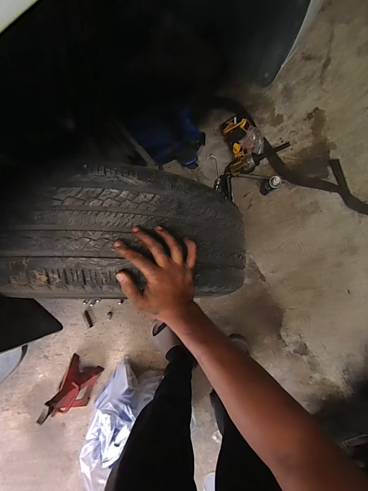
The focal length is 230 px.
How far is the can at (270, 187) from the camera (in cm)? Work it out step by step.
Endpoints: (259, 191), (280, 177)
Actual span ≈ 10.8 cm
Span in pixels = sqrt((280 - 259)^2 + (191 - 177)^2) = 25 px
Distance from the camera = focal length * actual span / span in pixels = 230 * 10.8 / 25 = 99.4 cm
